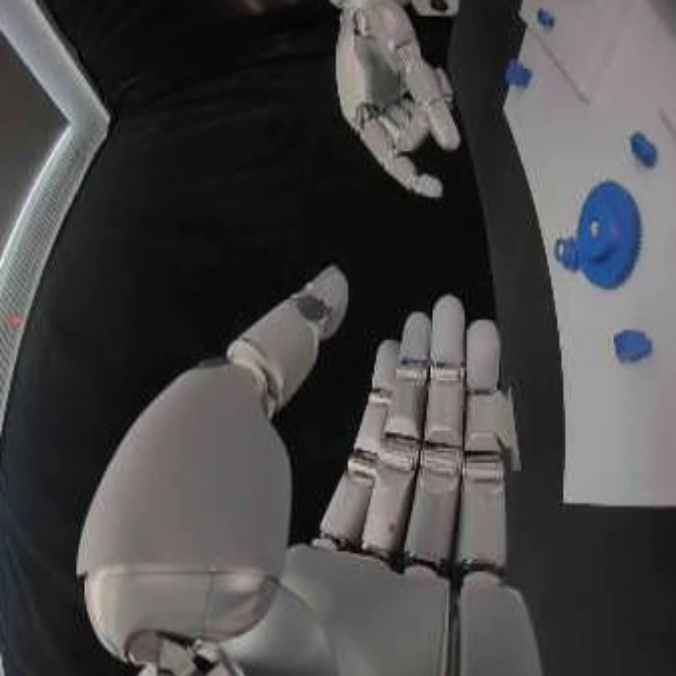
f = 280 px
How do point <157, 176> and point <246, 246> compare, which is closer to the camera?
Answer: point <246, 246>
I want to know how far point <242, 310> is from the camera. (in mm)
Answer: 616 millimetres
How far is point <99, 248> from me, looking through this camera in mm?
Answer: 699 millimetres
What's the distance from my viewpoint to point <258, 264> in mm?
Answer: 658 millimetres
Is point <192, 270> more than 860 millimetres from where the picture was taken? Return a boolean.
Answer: false
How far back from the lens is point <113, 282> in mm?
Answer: 648 millimetres
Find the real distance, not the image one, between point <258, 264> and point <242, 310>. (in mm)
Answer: 107 millimetres
